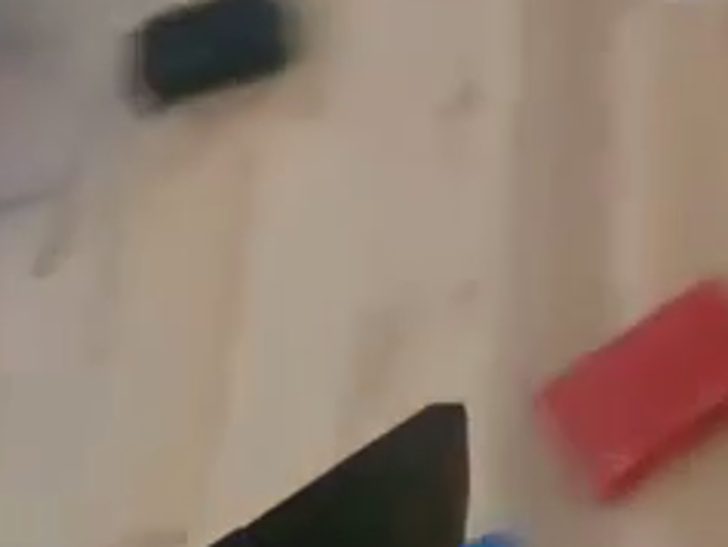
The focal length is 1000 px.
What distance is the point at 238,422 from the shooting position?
331 millimetres

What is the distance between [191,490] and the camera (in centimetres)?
32.7

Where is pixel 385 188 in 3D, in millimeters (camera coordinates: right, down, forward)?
(9, -29, 351)

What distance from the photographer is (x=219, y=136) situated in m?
0.395

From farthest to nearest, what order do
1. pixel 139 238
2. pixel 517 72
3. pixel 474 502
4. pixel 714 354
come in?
pixel 139 238
pixel 517 72
pixel 474 502
pixel 714 354

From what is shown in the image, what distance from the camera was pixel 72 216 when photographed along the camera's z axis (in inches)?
16.01

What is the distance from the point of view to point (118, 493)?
33.8 centimetres

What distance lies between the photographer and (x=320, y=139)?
373mm

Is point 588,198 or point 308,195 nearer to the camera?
point 588,198

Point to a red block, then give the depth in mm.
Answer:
(655, 385), 259 mm

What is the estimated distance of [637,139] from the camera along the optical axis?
317mm

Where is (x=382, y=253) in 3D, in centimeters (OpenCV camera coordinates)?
(0.7, -0.7, 33.8)

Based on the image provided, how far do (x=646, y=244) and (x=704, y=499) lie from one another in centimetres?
8.2

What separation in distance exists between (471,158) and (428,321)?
2.41 inches

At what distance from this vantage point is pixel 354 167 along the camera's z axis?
0.362 metres

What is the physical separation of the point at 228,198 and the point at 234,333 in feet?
0.184

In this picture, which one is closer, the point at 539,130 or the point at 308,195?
the point at 539,130

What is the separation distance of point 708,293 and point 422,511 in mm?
202
